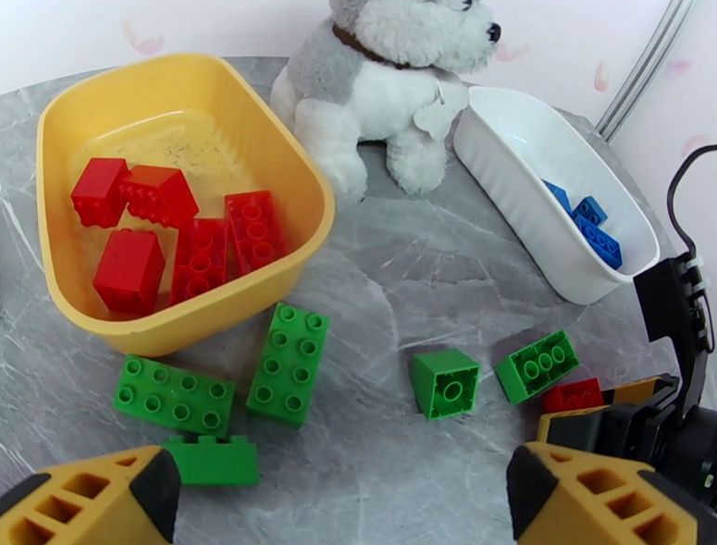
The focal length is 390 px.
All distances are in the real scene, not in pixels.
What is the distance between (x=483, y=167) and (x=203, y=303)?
27.9 centimetres

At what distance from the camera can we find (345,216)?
29.2 centimetres

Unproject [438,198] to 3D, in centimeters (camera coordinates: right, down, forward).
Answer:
(7.1, -6.5, 33.2)

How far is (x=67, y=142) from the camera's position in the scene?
0.765ft

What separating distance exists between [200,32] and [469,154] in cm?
33.2

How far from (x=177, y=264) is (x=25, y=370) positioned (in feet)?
0.42

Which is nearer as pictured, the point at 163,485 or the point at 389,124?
the point at 163,485

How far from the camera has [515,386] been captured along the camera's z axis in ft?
0.76

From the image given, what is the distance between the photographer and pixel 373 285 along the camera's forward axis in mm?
265

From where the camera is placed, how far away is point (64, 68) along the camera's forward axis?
31.3 cm

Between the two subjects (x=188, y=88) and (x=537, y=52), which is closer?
(x=188, y=88)

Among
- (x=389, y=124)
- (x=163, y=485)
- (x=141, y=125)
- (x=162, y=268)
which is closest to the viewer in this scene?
(x=163, y=485)

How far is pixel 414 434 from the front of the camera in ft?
0.70

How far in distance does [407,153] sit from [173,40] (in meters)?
0.31

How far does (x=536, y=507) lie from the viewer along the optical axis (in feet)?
0.24

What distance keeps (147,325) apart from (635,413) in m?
0.23

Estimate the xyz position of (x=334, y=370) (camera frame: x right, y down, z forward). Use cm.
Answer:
(-1.4, 5.8, 22.5)

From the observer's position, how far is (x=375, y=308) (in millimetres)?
255

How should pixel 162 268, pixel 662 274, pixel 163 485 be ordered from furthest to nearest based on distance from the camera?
pixel 162 268, pixel 662 274, pixel 163 485

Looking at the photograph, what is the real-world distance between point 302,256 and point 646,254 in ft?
1.13

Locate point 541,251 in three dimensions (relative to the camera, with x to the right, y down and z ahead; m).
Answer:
(0.156, -0.019, 0.303)

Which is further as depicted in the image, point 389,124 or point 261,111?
point 389,124

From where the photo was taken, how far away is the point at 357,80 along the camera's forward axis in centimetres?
23.0
